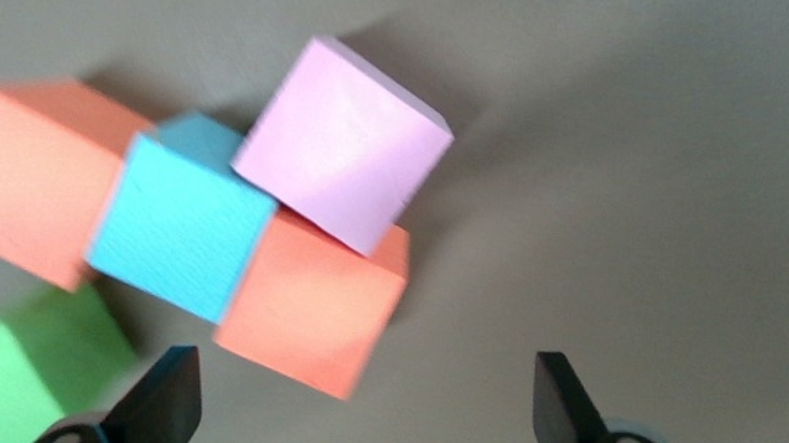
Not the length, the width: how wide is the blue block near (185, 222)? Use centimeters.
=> 6
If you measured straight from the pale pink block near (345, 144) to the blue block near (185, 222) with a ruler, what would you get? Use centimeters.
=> 7
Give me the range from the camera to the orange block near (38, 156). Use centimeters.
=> 22
